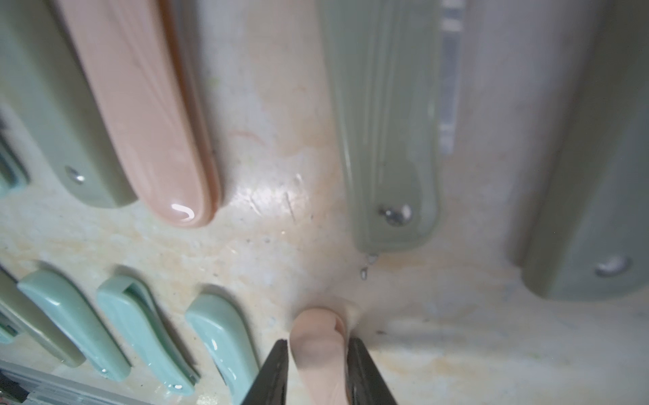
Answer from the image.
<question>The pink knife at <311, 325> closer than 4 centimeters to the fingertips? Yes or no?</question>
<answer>Yes.</answer>
